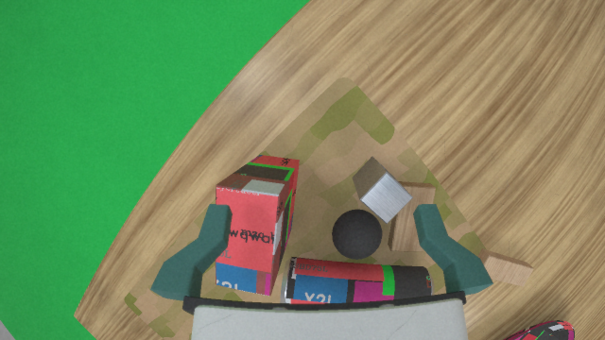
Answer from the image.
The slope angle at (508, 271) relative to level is 0 degrees.
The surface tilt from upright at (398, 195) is 90 degrees.
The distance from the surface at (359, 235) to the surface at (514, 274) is 19.7 cm.
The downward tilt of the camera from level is 77 degrees.
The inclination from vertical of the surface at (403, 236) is 90 degrees.
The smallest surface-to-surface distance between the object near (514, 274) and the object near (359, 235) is 12.0 cm.
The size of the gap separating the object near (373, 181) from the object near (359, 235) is 1.0 cm.
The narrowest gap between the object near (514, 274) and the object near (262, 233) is 19.6 cm.
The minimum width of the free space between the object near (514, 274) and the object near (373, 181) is 13.2 cm.
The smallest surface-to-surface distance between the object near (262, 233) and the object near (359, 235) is 3.6 cm.
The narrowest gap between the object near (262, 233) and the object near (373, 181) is 4.7 cm.
